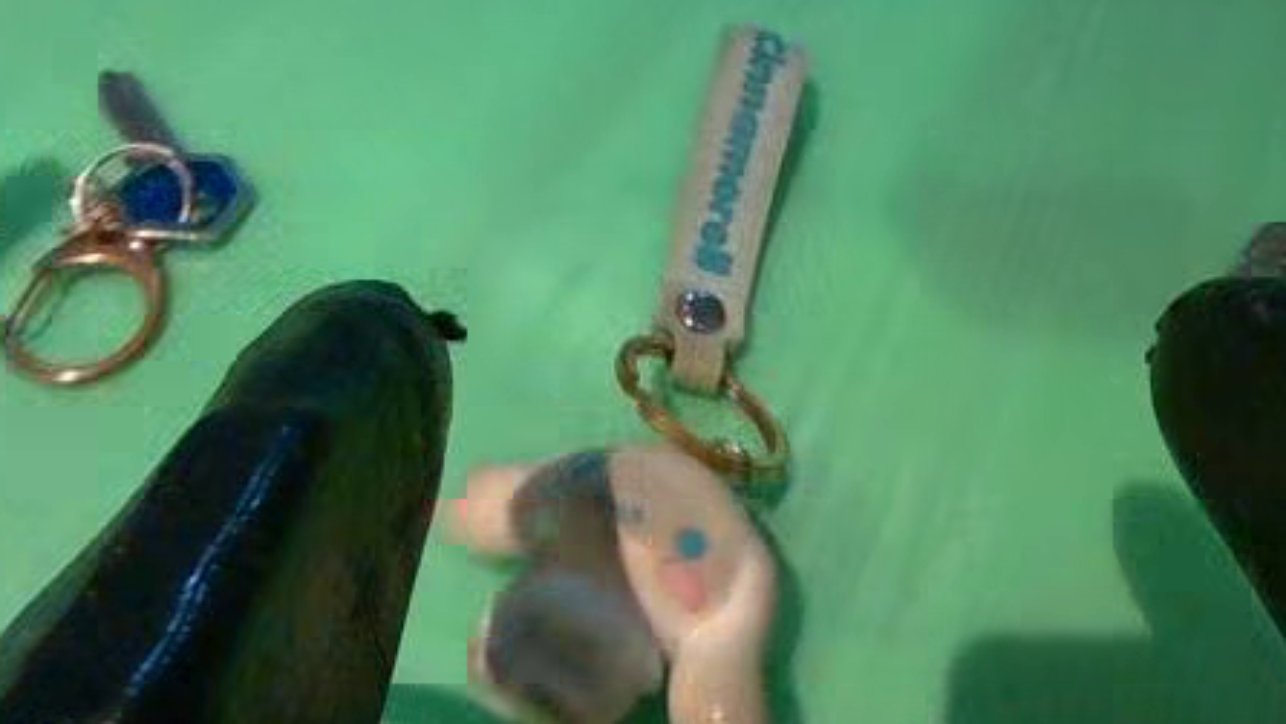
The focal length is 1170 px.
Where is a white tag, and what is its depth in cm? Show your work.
Pixel: (722, 223)
Opposite edges: (682, 199), (769, 219)
Size in the image = sqrt((769 - 682)**2 + (219 - 199)**2) = 89 px
True size ~ 1.4 cm
Depth = focal length * true size / size in the image = 1170 * 1.4 / 89 = 18.4 cm
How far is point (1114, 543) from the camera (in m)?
0.160
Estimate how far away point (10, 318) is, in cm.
17.3
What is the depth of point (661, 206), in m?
0.193
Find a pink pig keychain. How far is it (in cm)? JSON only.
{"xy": [644, 592], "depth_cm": 14.1}
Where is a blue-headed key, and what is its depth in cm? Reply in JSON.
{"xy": [151, 197], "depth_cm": 18.8}
